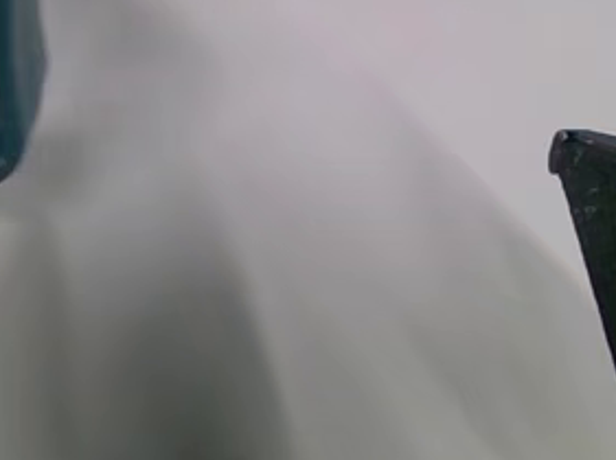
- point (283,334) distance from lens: 14.5 centimetres.
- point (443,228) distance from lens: 17.0 centimetres.
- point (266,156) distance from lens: 16.8 centimetres.
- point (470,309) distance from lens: 15.8 centimetres.
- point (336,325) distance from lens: 14.9 centimetres.
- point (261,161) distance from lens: 16.7 centimetres.
